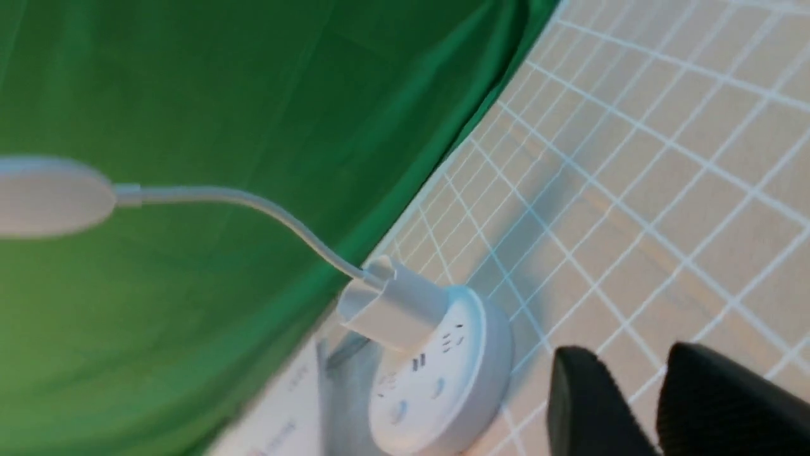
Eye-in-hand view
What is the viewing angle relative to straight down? Approximately 67°
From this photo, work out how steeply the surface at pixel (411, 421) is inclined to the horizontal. Approximately 4°
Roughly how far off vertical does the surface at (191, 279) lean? Approximately 0°
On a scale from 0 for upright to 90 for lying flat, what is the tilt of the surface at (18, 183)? Approximately 16°
